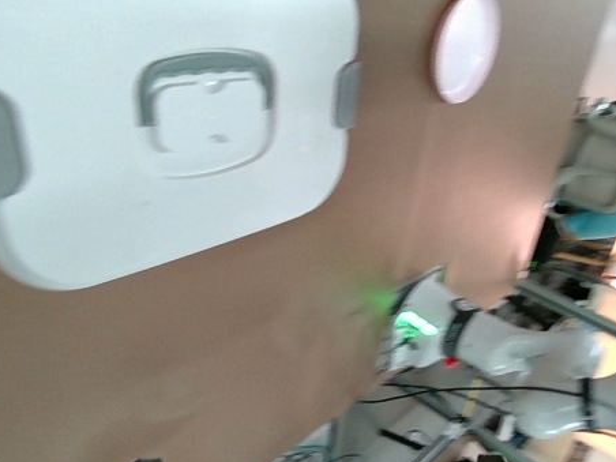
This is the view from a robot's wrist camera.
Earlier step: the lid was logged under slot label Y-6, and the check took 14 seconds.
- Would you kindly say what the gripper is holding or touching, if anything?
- No gripper fingers are visible, and nothing can be seen being held or touched.
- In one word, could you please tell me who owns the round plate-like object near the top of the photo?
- Unknown
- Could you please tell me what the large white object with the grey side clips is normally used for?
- Storing or covering things
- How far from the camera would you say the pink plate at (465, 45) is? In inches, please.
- 36 inches
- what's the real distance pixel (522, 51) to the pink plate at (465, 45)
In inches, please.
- 11 inches
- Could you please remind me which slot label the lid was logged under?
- Slot label Y-6
